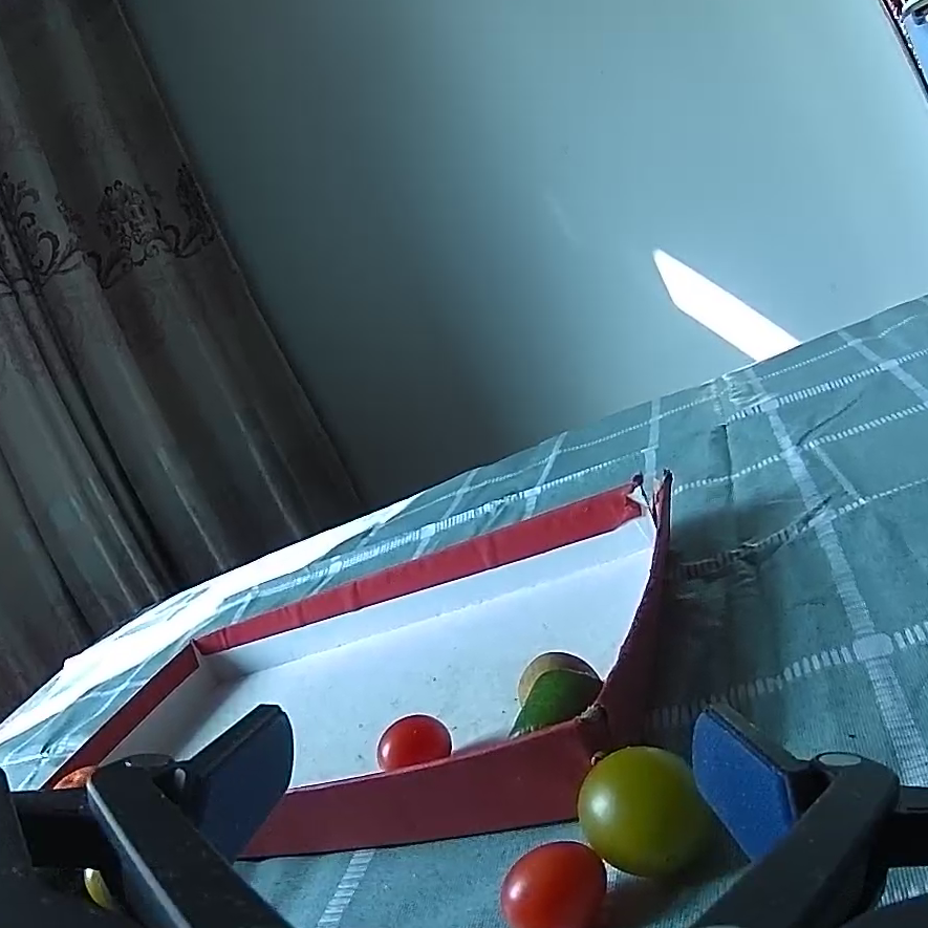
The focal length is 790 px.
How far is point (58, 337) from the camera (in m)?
1.106
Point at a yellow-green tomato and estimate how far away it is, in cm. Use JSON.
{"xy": [645, 813], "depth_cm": 17.9}
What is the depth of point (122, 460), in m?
1.171
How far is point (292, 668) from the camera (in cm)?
45.6
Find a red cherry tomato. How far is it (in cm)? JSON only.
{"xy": [552, 893], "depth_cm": 17.5}
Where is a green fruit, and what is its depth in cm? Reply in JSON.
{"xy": [557, 694], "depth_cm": 23.3}
